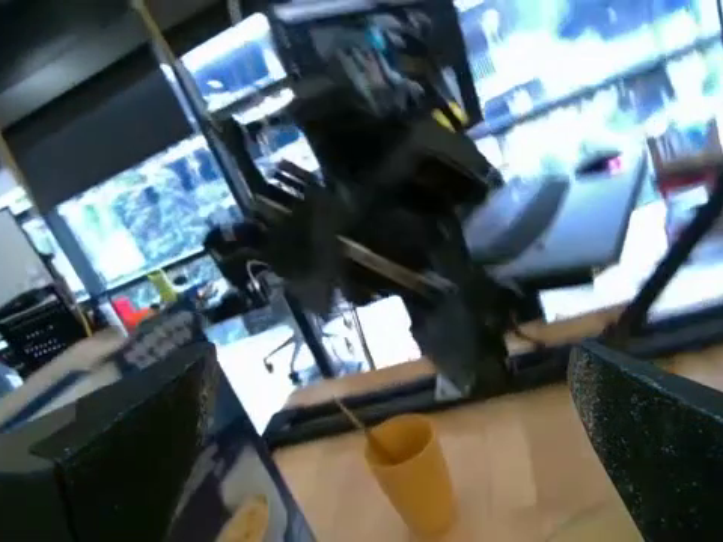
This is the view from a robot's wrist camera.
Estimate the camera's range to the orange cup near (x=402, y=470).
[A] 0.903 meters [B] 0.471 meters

B

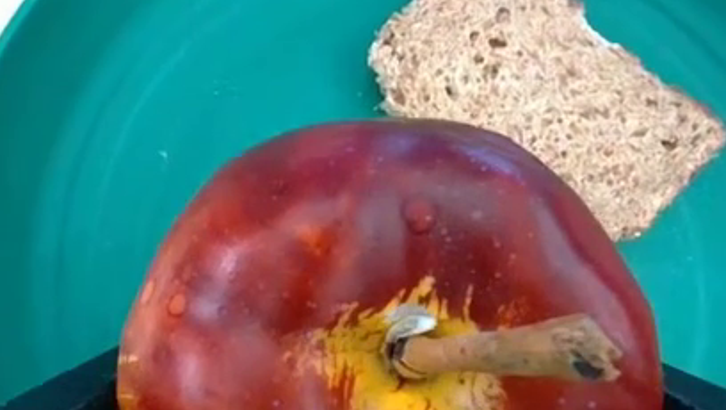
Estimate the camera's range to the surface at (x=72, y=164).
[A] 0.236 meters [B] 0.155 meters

B

